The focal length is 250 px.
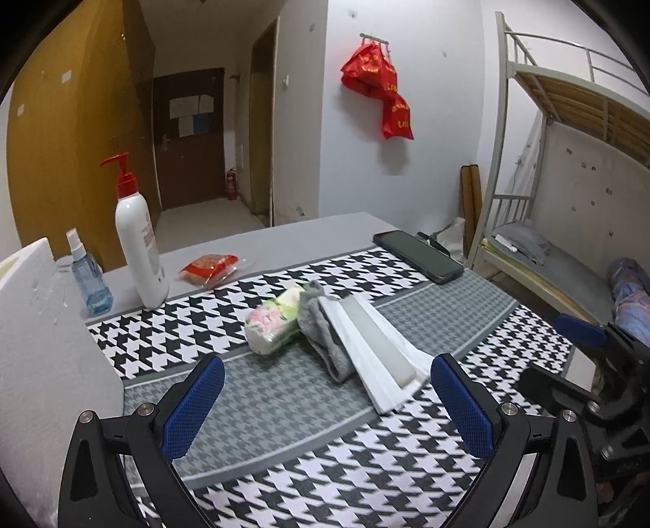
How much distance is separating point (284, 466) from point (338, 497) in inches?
1.78

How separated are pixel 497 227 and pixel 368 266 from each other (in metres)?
1.338

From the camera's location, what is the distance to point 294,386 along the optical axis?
20.3cm

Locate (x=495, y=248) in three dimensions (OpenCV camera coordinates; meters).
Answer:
(0.917, -0.186, 1.137)

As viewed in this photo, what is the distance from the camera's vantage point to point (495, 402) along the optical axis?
66 millimetres

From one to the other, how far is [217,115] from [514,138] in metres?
3.557

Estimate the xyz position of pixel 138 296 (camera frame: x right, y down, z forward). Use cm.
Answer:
(-27.6, 2.0, 29.0)

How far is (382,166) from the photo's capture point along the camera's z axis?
140.0 cm

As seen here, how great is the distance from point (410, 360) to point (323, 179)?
4.032 ft

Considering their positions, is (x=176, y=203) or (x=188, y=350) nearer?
(x=188, y=350)

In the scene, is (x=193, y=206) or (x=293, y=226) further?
(x=193, y=206)

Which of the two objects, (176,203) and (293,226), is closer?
(293,226)

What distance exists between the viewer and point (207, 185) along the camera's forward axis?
10.443ft

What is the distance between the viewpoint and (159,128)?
234.7 cm

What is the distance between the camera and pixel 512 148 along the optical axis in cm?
145.1

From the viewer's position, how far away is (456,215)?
79.79 inches

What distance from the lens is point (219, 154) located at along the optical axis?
302.7 cm

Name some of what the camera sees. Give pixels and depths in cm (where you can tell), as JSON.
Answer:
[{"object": "grey sock", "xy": [325, 337], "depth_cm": 20.5}, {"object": "pump bottle", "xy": [136, 243], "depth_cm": 22.2}, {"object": "white folded cloth", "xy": [357, 357], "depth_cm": 20.4}, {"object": "spray bottle", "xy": [87, 281]}, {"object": "foam block", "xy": [44, 365]}, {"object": "tissue pack", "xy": [271, 321], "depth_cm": 21.6}]
